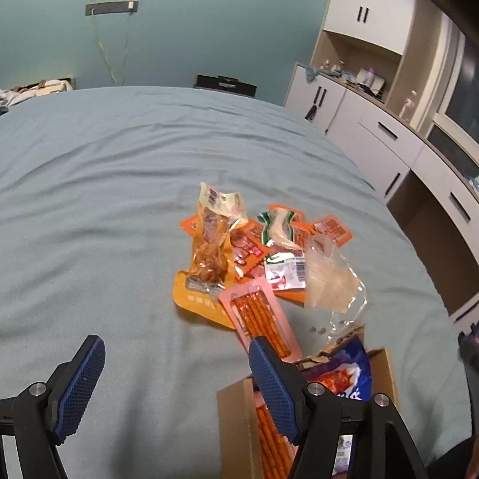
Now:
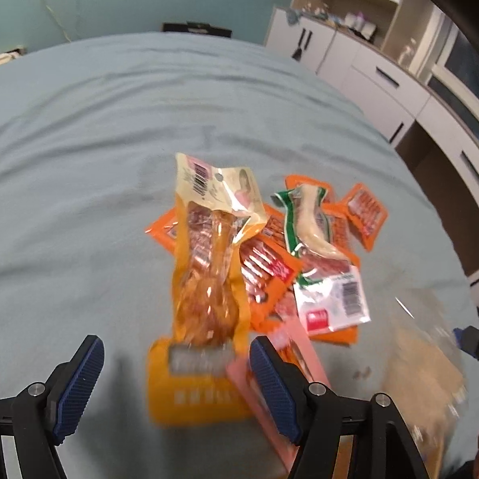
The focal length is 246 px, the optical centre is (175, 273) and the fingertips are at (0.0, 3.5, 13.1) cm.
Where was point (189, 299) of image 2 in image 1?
[200, 253]
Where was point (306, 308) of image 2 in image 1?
[271, 274]
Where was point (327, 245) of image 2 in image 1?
[288, 241]
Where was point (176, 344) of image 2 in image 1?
[191, 276]
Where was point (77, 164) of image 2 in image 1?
[137, 182]
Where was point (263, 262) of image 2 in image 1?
[245, 246]
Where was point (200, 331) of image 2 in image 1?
[205, 269]
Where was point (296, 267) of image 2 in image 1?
[266, 251]
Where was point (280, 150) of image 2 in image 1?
[270, 189]
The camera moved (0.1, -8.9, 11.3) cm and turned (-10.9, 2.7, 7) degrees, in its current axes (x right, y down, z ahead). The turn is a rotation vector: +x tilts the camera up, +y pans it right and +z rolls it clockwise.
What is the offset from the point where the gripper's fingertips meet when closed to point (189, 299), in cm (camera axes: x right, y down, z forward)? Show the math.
In image 1: (200, 253)
Lens distortion: small
With the camera's turn undone = (200, 253) rotated by (10.9, -2.7, -7) degrees = (183, 202)
Disparity in y = 202 - 299 = -97 px
Pixels from centre = 202 - 273 = -71 px
Depth = (focal length * move down - pixels from centre * move ahead) / disparity = (246 * (-8.9) - (-71) * 11.3) / (-97) = (-2189.4 - (-802.3)) / (-97) = -1387.1 / (-97) = 14.3 cm
Right of the camera = (x - centre x) * depth / focal length = (189 - 175) * 14.3 / 246 = 0.8 cm
Down from the camera = (y - centre y) * depth / focal length = (299 - 273) * 14.3 / 246 = 1.5 cm
Offset = (right, down, depth) - fingertips = (0.8, 1.5, 14.3) - (0.0, 3.5, 13.1) = (0.8, -2.0, 1.2) cm
Between the fingers? no
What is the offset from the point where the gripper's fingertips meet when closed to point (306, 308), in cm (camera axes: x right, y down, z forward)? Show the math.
In image 1: (271, 274)
Lens distortion: large, but it has little effect on this depth
With the camera's turn undone = (271, 274) rotated by (10.9, -2.7, -7) degrees = (256, 216)
Disparity in y = 216 - 308 = -92 px
Pixels from centre = 216 - 273 = -57 px
Depth = (focal length * move down - pixels from centre * move ahead) / disparity = (246 * (-8.9) - (-57) * 11.3) / (-92) = (-2189.4 - (-644.1)) / (-92) = -1545.3 / (-92) = 16.8 cm
Right of the camera ≈ 10.1 cm
Down from the camera ≈ 2.7 cm
Offset = (right, down, depth) - fingertips = (10.1, 2.7, 16.8) - (0.0, 3.5, 13.1) = (10.1, -0.8, 3.7) cm
Between the fingers? no
